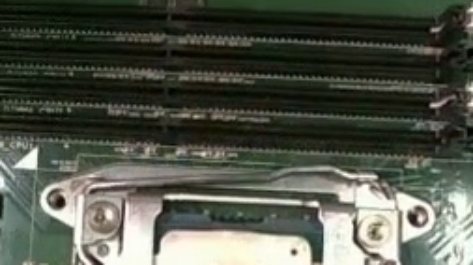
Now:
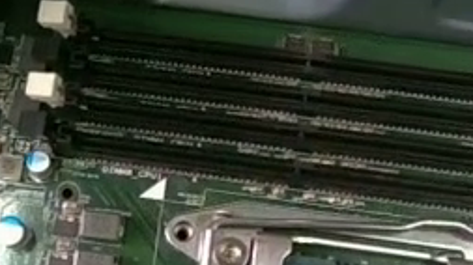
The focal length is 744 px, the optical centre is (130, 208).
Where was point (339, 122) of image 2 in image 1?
[207, 74]
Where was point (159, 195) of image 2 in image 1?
[32, 164]
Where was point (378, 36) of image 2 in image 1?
out of view
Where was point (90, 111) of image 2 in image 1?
out of view
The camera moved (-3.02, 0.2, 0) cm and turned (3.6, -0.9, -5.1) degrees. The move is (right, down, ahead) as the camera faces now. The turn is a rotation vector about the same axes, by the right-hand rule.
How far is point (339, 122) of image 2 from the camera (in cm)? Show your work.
Match in image 1: (207, 74)
Lens distortion: small
With the camera's turn undone = (207, 74) rotated by (-3.6, 0.9, 5.1) degrees = (228, 129)
Parallax in x = 228 − 339 = -111 px
Pixels from centre = 228 − 130 = 98 px
Depth = (focal length × move right − pixels from centre × move ahead) ÷ parallax = (744 × (-3.02) − 98 × 0) ÷ (-111) = (-2246.88 − 0) ÷ (-111) = -2246.88 ÷ (-111) = 20.2 cm
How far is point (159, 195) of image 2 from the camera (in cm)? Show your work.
Match in image 1: (32, 164)
Lens distortion: small
With the camera's turn undone = (32, 164) rotated by (-3.6, 0.9, 5.1) degrees = (46, 203)
Parallax in x = 46 − 159 = -113 px
Pixels from centre = 46 − 130 = -84 px
Depth = (focal length × move right − pixels from centre × move ahead) ÷ parallax = (744 × (-3.02) − (-84) × 0) ÷ (-113) = (-2246.88 − 0) ÷ (-113) = -2246.88 ÷ (-113) = 19.9 cm
